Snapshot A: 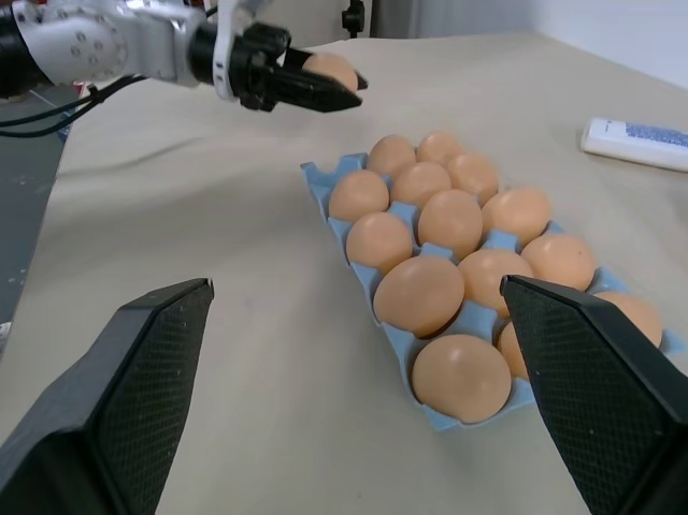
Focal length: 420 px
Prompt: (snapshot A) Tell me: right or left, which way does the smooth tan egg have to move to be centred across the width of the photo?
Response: left

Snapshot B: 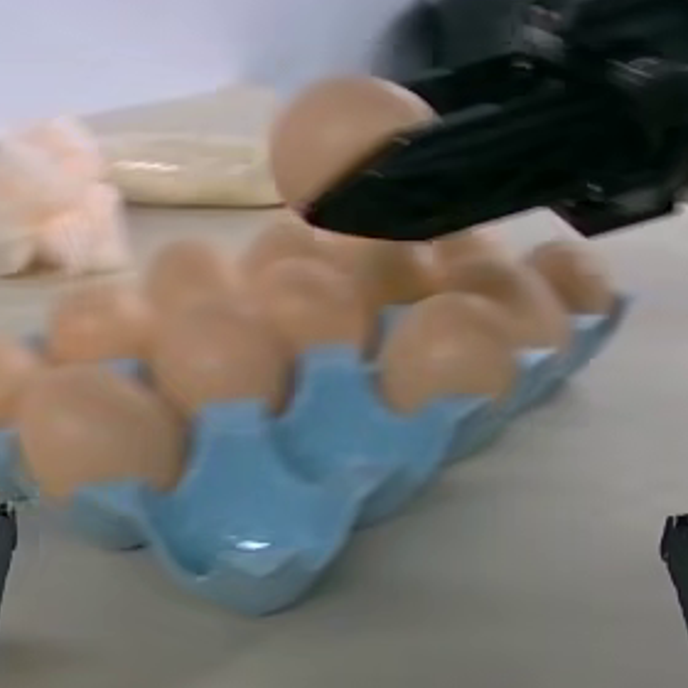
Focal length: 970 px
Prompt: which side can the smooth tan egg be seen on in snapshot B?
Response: left

